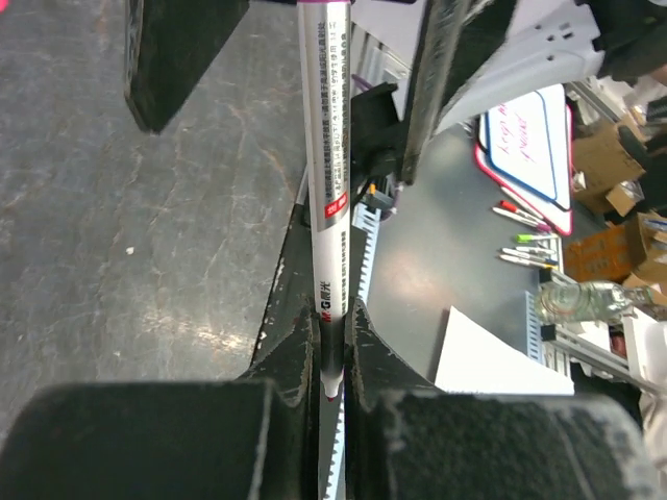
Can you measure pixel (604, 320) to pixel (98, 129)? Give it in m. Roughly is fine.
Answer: 0.79
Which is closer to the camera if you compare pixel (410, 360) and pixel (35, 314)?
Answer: pixel (35, 314)
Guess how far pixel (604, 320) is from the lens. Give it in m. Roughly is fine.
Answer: 0.69
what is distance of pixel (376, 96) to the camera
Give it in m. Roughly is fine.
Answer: 0.45
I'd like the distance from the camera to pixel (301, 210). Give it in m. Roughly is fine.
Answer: 0.52
